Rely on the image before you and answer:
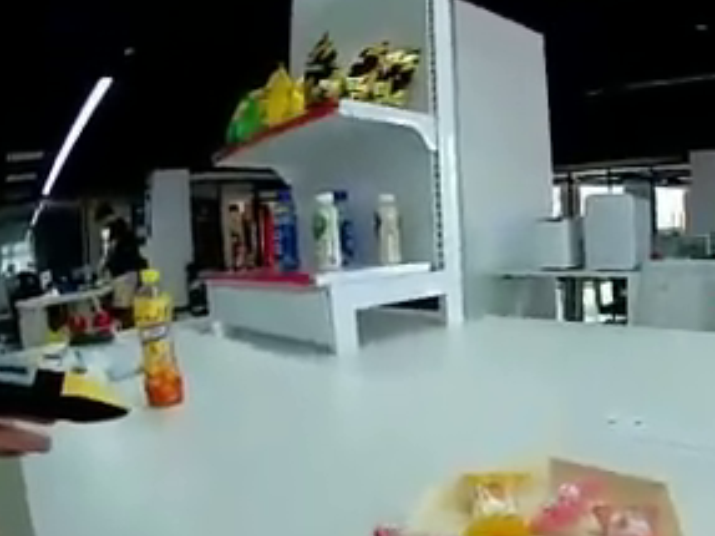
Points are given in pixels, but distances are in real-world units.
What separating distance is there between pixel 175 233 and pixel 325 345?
21.964 feet

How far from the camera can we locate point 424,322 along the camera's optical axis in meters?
1.367

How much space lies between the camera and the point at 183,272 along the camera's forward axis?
7295 mm

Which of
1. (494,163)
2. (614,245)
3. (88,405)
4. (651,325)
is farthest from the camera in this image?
(494,163)

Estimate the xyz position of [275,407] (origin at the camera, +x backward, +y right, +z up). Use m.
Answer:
(-0.763, -0.128, -0.204)

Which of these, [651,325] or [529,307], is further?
[529,307]

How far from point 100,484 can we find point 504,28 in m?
3.568

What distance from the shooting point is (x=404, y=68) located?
1.265 m

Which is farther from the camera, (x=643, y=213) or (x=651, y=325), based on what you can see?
(x=643, y=213)

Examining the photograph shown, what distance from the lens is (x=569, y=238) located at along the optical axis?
2.635m

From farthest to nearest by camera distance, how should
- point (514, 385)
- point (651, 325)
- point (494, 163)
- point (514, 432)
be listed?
point (494, 163) → point (651, 325) → point (514, 385) → point (514, 432)

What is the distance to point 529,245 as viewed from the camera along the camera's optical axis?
10.189ft

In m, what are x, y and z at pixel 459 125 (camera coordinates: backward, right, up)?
(-2.913, 0.563, 0.825)

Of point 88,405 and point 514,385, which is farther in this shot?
point 514,385

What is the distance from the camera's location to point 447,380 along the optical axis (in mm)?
815

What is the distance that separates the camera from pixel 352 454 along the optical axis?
1.829 feet

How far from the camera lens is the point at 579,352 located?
0.907m

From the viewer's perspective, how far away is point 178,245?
7280 millimetres

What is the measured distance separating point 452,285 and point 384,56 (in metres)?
0.590

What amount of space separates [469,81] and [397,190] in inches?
77.71

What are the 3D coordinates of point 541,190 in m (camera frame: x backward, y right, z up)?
(-3.399, 1.236, 0.543)

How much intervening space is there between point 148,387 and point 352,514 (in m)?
0.502

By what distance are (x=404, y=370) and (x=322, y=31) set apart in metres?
1.208
